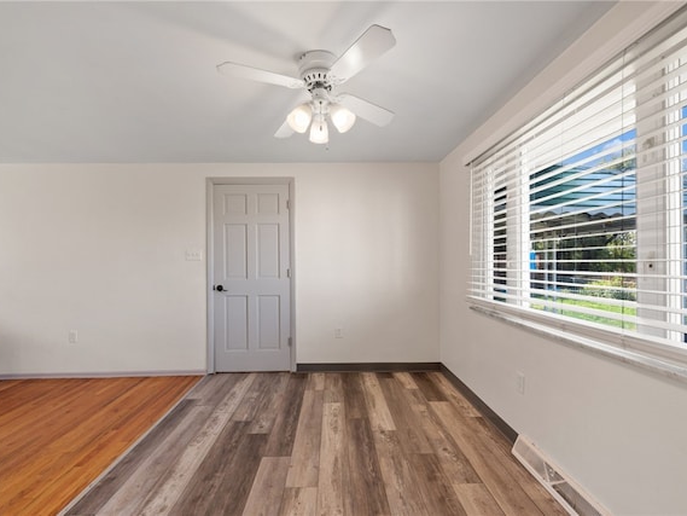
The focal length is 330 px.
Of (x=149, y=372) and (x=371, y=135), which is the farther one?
(x=149, y=372)

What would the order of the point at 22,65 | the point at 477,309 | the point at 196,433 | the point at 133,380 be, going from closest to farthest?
the point at 22,65 < the point at 196,433 < the point at 477,309 < the point at 133,380

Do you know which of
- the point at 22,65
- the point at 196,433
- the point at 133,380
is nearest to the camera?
the point at 22,65

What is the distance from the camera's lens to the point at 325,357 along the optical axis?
3.54 metres

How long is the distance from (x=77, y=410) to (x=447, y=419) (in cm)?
294

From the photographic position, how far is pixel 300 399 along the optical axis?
283 cm

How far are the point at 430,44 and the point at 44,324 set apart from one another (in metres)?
4.30

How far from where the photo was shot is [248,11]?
4.53 feet

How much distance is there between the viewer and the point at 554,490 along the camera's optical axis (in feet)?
5.57

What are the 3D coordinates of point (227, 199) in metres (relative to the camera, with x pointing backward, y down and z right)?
(-3.57, -0.63, -1.27)

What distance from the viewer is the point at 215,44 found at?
1.58 m

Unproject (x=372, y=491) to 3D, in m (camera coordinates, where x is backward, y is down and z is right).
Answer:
(-1.70, 1.19, 0.14)

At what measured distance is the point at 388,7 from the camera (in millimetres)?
1395

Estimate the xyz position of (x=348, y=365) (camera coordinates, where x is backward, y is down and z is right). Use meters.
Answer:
(-3.54, 1.14, 0.04)

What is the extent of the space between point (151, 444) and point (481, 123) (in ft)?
10.7

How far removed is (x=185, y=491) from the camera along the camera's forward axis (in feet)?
5.53

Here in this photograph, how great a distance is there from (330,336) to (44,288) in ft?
9.97

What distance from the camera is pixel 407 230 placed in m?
3.59

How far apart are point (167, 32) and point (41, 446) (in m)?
2.63

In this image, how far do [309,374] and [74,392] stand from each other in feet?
7.24

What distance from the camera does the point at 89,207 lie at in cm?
339

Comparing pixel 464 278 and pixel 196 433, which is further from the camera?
pixel 464 278

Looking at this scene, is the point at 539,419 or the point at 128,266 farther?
the point at 128,266
